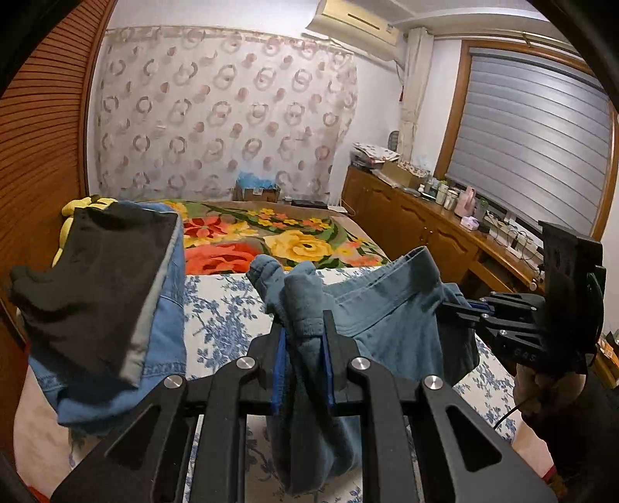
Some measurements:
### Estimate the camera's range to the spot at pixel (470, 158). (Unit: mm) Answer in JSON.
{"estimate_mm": 1497}

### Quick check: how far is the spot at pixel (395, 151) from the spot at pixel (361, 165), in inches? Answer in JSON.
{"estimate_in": 15.2}

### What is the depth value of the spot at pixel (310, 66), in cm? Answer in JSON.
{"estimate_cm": 156.1}

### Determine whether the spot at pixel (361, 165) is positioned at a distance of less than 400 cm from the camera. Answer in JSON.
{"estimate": true}

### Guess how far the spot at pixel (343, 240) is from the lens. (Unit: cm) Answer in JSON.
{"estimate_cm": 126.5}

